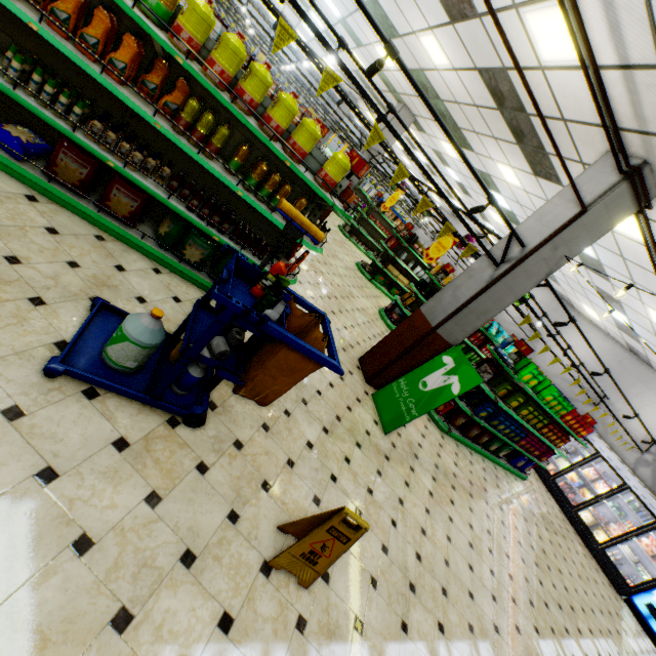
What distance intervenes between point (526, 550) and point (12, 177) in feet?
30.8

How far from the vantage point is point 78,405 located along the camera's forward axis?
2.27m

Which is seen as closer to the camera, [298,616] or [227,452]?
[298,616]

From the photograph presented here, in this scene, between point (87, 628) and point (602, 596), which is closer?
point (87, 628)

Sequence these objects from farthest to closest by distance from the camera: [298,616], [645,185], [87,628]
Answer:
[645,185]
[298,616]
[87,628]

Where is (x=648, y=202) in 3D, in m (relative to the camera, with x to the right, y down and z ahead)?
(4.43, -1.73, 4.53)

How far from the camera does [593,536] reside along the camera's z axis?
9.56 m

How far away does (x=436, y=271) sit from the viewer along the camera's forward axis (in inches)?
383

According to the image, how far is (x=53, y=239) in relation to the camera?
121 inches

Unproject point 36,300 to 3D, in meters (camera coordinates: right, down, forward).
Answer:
(-2.26, -0.21, 2.55)

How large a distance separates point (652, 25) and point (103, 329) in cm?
551

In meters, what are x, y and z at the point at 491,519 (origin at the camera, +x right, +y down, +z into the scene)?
(3.00, 3.51, 6.03)

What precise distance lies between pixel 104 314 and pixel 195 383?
98 cm

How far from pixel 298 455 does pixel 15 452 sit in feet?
7.51

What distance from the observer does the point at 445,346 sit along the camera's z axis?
18.8ft

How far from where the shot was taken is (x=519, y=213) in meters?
10.3

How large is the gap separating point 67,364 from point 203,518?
145 centimetres

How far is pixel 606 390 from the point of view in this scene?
11812 millimetres

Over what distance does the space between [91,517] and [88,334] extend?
1.33m

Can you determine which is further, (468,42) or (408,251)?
(408,251)

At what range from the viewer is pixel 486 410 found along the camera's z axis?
278 inches

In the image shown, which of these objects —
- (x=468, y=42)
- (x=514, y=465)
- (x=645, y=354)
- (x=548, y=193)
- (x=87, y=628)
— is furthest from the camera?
(x=645, y=354)

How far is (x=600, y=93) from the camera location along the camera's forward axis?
4.05 meters
